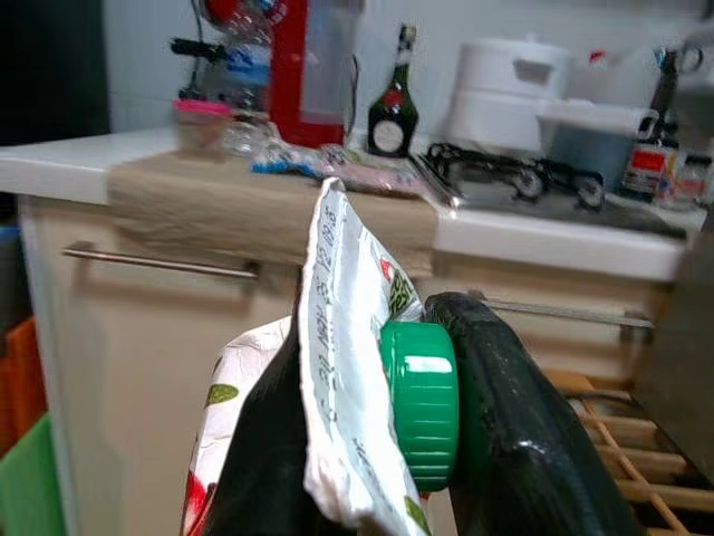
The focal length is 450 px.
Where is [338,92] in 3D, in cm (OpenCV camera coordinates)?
(-2.9, -29.3, 77.2)

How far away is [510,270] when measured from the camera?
0.483 m

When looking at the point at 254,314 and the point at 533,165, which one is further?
the point at 533,165

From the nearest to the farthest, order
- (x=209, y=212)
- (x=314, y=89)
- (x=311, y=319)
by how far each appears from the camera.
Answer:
(x=311, y=319) → (x=209, y=212) → (x=314, y=89)

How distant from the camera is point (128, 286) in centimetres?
49.0

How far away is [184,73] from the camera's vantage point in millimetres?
919

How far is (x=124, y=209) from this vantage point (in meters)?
0.443

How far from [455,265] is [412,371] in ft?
1.390

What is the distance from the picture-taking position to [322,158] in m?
0.516

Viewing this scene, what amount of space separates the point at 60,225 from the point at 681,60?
105.1cm

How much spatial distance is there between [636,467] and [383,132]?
0.655 metres

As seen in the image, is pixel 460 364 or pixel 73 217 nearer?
pixel 460 364

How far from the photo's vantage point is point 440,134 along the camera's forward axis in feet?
3.120

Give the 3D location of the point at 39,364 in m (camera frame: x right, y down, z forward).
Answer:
(-0.382, 0.123, 0.544)

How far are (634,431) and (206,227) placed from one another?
0.472 meters

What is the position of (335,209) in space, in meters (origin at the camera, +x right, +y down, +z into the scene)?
(-0.004, -0.011, 0.096)

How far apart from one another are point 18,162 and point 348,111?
0.547 meters

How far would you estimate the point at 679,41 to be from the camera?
0.894 metres

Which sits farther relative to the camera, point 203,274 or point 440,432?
point 203,274

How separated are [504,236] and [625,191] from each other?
48.7 centimetres

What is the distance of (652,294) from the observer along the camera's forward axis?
48.7 cm

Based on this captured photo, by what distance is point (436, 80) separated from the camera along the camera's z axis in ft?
3.005

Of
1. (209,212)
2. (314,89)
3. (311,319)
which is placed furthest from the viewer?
(314,89)
